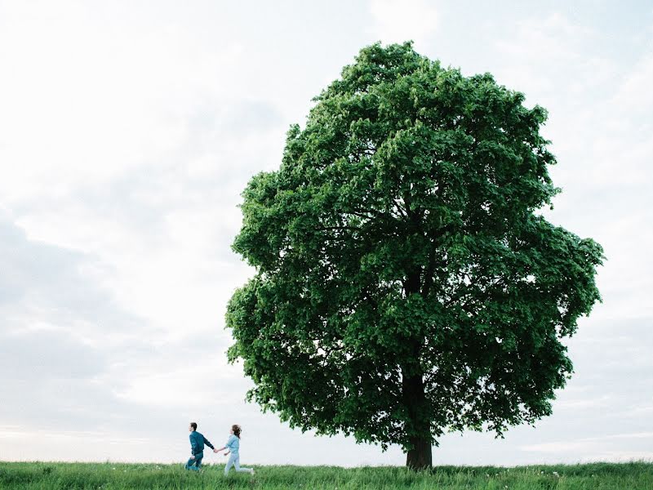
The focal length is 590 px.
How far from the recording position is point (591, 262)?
23148 mm

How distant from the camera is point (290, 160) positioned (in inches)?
957

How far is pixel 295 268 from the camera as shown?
2221 cm

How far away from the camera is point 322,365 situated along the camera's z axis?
22.4 m

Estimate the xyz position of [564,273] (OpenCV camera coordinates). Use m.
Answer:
(8.82, 1.04, 21.96)

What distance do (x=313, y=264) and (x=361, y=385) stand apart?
15.7 ft

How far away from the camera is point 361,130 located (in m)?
21.7

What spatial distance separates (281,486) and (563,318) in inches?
506

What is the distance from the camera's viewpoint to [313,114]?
83.9 feet

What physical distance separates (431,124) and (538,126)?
176 inches

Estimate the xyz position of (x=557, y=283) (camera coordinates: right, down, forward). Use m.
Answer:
(8.56, 1.43, 21.91)

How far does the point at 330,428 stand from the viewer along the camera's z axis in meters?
21.8

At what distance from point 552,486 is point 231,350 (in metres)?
12.7

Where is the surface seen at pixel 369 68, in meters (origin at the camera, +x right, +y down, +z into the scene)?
(1.80, -7.41, 24.77)

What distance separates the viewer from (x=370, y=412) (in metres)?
21.1

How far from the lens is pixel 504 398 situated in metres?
22.6

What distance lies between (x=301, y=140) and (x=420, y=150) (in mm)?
5983

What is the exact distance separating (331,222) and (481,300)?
608cm
